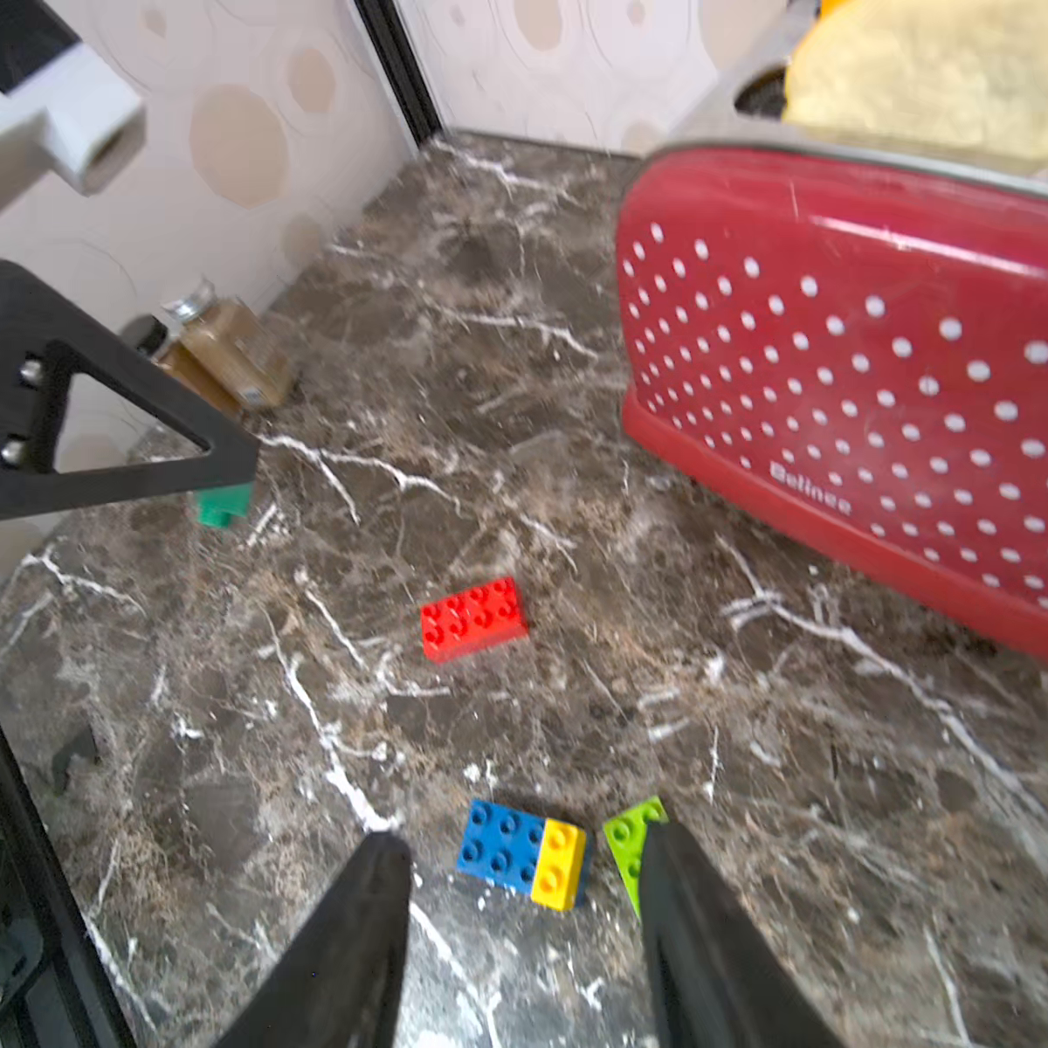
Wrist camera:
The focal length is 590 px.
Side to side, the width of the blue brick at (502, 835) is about 4.0 cm.
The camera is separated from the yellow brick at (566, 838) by 28.3 cm.
